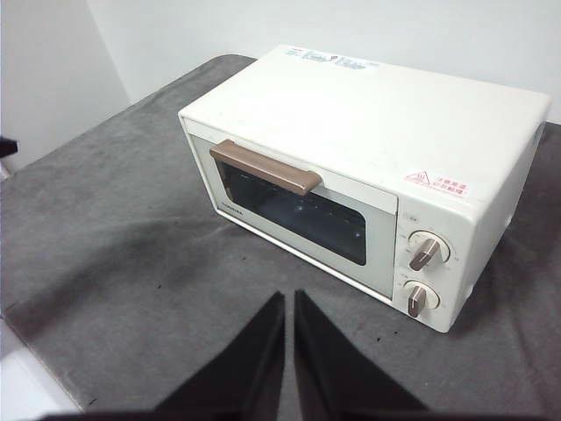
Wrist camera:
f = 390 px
Tell which is farther away: the surface at (134, 15) or the surface at (329, 18). Answer in JSON.
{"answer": "surface at (134, 15)"}
I'd like to know which is nearer the camera: the surface at (406, 90) or the surface at (53, 112). Answer in JSON.
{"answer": "surface at (406, 90)"}
The surface at (22, 43) — depth? Give it in millimeters. Answer in JSON.
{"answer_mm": 1208}
